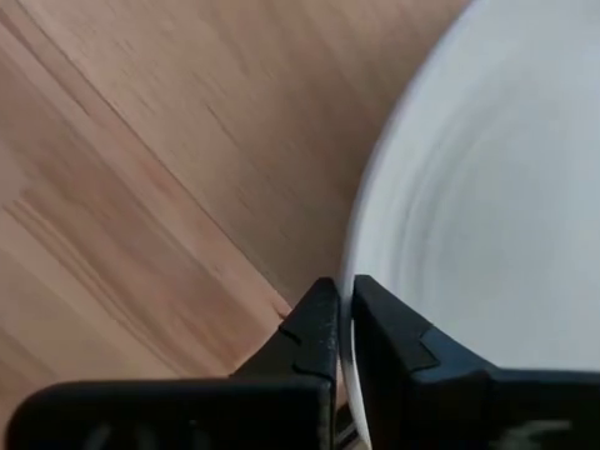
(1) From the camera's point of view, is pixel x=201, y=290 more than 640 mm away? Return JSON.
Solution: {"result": false}
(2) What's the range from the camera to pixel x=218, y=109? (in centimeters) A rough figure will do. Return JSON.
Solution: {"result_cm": 24}
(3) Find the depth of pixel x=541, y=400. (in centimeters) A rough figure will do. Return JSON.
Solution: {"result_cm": 3}
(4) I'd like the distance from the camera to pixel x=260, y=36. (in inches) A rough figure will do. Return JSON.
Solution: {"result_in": 9}
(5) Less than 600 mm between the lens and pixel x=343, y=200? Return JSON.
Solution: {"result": true}
